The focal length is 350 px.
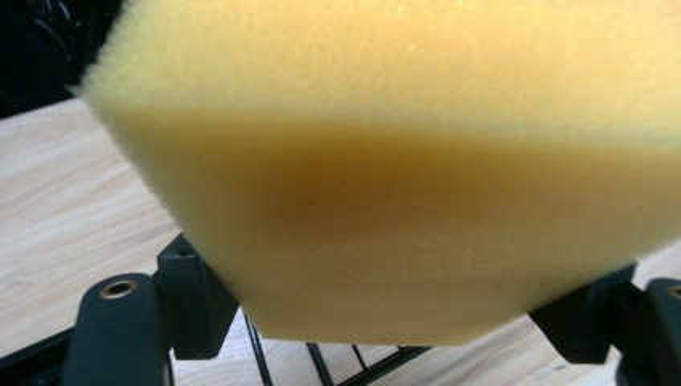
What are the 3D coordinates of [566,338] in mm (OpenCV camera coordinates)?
(49, 32, 75)

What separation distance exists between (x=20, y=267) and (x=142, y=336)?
0.790 ft

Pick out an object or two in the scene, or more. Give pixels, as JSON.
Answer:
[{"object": "yellow sponge", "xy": [386, 161]}]

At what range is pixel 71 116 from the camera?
0.983ft

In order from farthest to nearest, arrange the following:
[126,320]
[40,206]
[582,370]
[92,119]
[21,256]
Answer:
[92,119] > [40,206] > [21,256] > [582,370] > [126,320]

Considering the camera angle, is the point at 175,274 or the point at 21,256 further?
the point at 21,256

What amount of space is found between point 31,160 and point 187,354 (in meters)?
0.294

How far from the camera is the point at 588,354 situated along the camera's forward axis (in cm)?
7.4

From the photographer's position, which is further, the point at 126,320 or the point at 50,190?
the point at 50,190

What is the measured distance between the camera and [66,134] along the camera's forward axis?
0.941 ft

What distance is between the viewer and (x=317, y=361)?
0.591 feet

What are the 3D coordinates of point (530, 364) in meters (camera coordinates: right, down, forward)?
(0.096, 0.087, 0.175)

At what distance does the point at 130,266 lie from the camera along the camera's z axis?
0.218 metres

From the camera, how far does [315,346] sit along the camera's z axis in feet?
0.603

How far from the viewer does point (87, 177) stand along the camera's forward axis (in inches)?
10.21

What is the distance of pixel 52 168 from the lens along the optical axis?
266mm

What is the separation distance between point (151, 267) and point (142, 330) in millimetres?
183

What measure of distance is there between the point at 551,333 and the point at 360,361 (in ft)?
0.397
